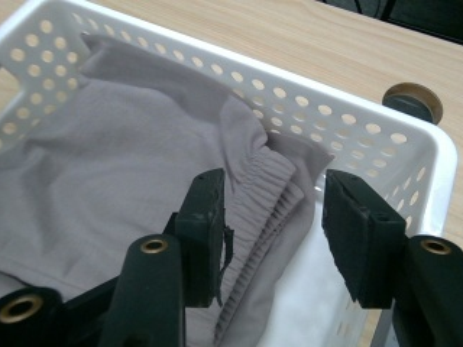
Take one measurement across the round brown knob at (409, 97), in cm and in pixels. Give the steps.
Physical size ≈ 4.7 cm
Edge pixels: (387, 89), (441, 109)
Size in the image = √((441 - 387)² + (109 - 89)²) = 58 px
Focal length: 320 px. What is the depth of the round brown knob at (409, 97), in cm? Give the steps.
Depth = focal length · physical size / size in the image = 320 · 4.7 / 58 = 25.9 cm
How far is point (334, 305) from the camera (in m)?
0.209
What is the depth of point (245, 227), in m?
0.199
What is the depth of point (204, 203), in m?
0.080
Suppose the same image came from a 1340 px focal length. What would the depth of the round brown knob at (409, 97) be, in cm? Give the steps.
Depth = focal length · physical size / size in the image = 1340 · 4.7 / 58 = 108.6 cm
